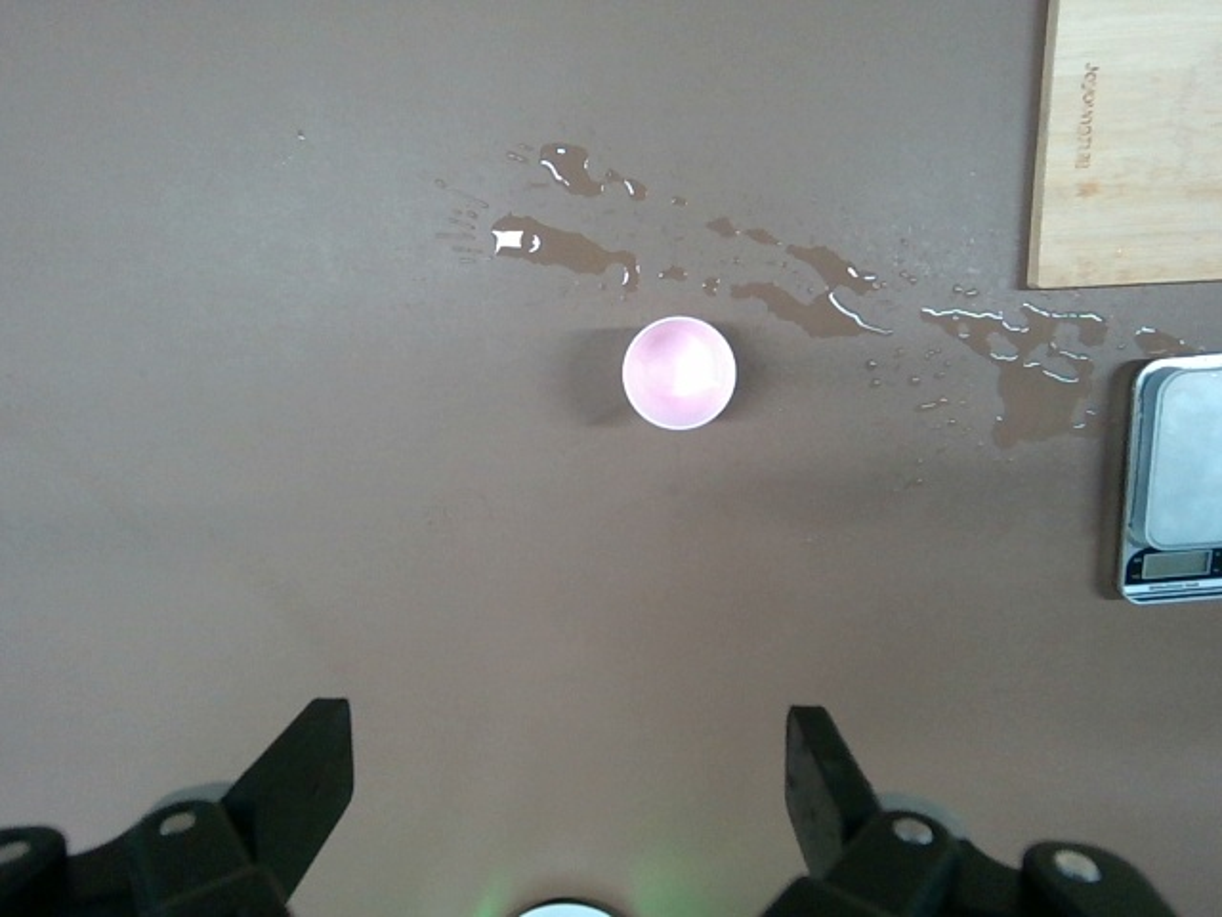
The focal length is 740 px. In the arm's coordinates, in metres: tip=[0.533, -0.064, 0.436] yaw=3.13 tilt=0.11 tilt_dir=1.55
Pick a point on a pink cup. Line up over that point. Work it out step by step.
Pink cup: at (680, 373)
Spot straight below the gripper: (604, 438)
Gap right in the image ~ 0.057 m
Gap up in the image ~ 0.055 m
Image right, in the arm's axes = (cos(yaw), sin(yaw)) = (cos(3.13), sin(3.13)) = (-1.000, 0.012)
Image up, in the arm's axes = (-sin(yaw), cos(yaw)) = (-0.012, -1.000)
Move = gap right * image right + gap up * image up = 0.057 * (-1.000, 0.012) + 0.055 * (-0.012, -1.000) = (-0.058, -0.054) m
Goal = tip + move = (0.533, -0.064) + (-0.058, -0.054) = (0.475, -0.118) m
Distance to move = sqrt((-0.058)**2 + (-0.054)**2) = 0.079 m
Lined up already (within 0.02 m)? 0.079 >= 0.02, so no
